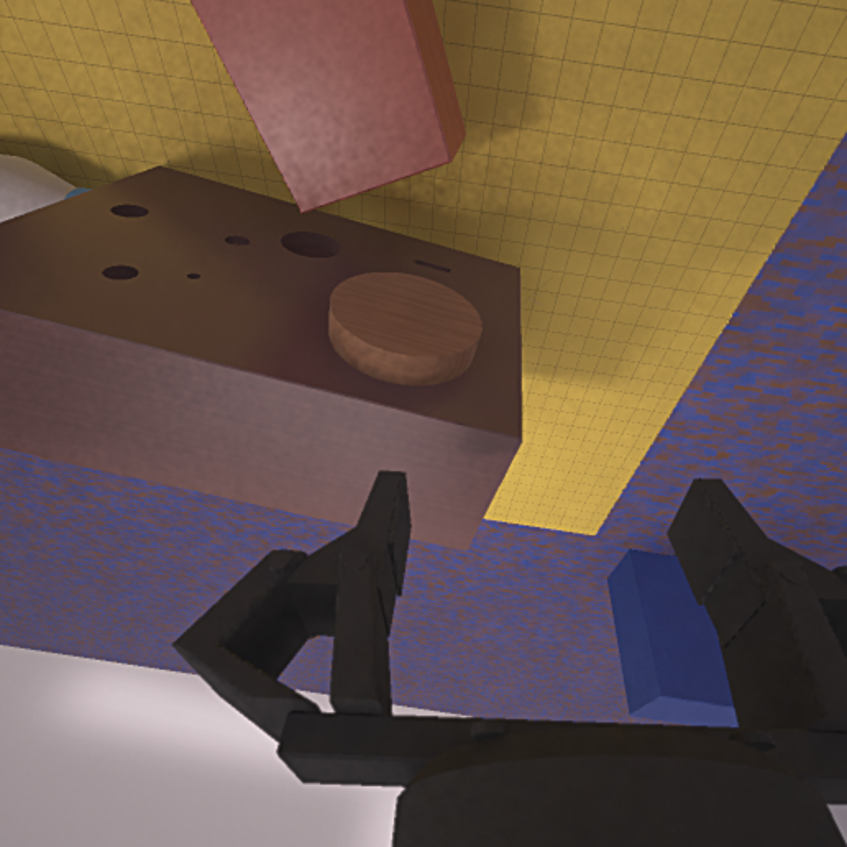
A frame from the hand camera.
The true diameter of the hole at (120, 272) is 0.4 inches.
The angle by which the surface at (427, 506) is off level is 0 deg.
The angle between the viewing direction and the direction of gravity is 45 deg.
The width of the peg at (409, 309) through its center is 2.1 inches.
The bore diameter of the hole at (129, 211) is 0.5 inches.
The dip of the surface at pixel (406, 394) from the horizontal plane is 90 deg.
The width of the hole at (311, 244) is 1.0 inches.
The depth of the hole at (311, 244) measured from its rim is 0.3 inches.
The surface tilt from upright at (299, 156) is 90 deg.
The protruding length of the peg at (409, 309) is 0.5 inches.
